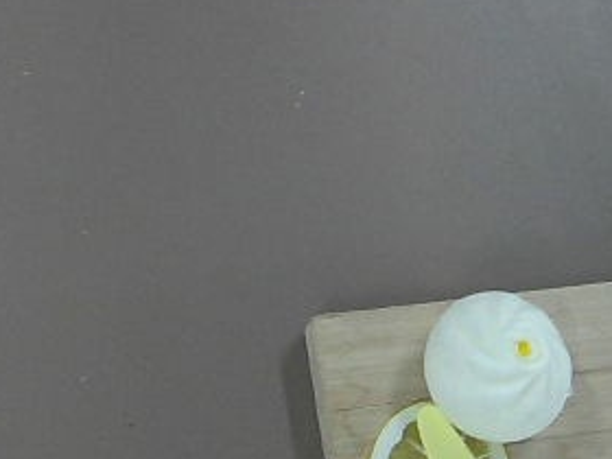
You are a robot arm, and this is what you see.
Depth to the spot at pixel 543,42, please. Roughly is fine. Approximately 0.52 m.
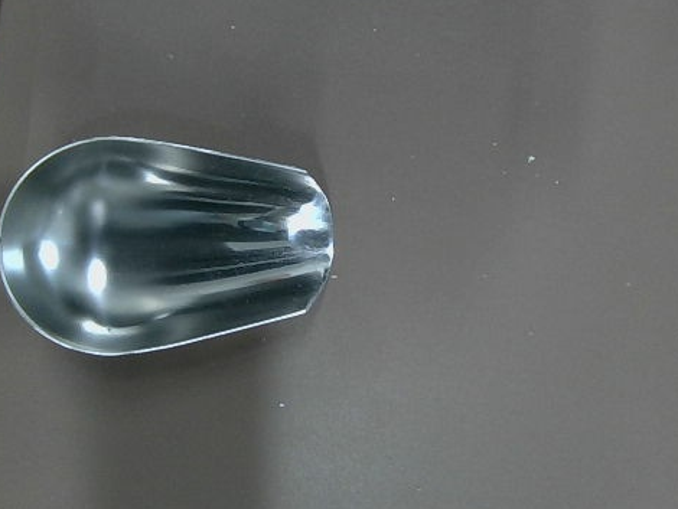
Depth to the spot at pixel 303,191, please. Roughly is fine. Approximately 0.33 m.
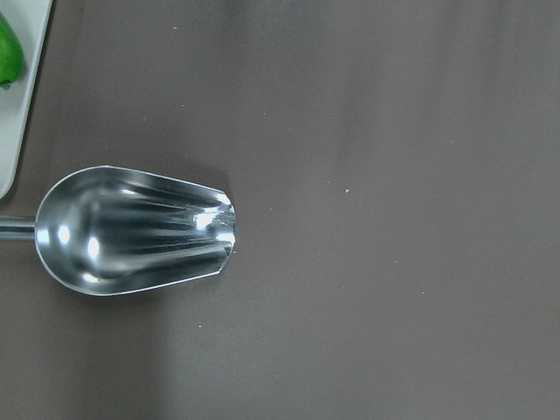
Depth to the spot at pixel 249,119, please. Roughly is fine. Approximately 0.35 m.
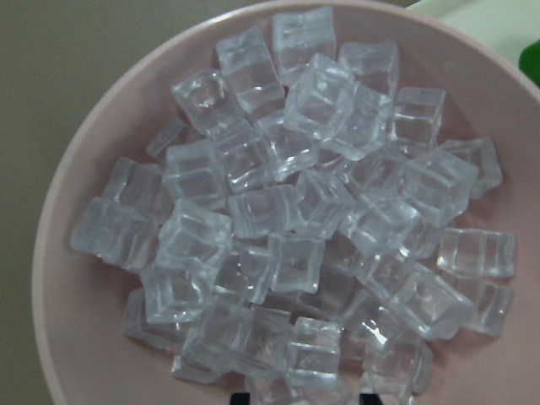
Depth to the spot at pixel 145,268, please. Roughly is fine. Approximately 0.16 m.
